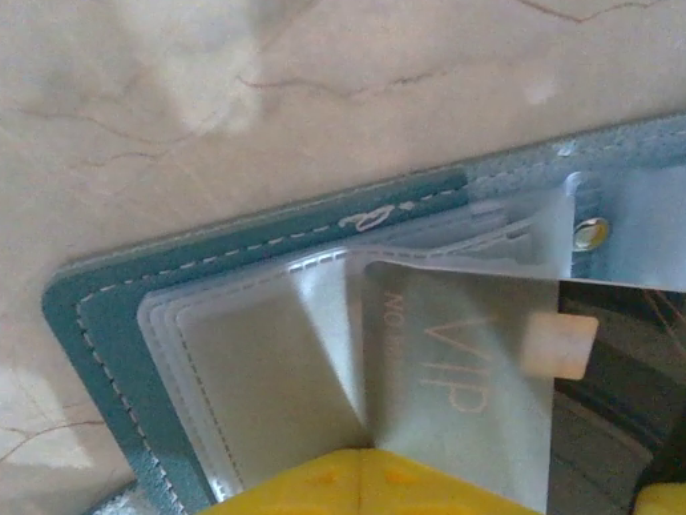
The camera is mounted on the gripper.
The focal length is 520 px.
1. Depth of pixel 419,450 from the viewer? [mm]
87 millimetres
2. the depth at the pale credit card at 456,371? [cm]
8.1 centimetres
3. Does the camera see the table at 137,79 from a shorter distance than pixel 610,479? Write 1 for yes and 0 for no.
1
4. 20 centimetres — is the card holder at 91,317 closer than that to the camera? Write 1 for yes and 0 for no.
1
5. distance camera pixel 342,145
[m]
0.068 metres
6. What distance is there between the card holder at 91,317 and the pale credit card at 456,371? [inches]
2.1 inches
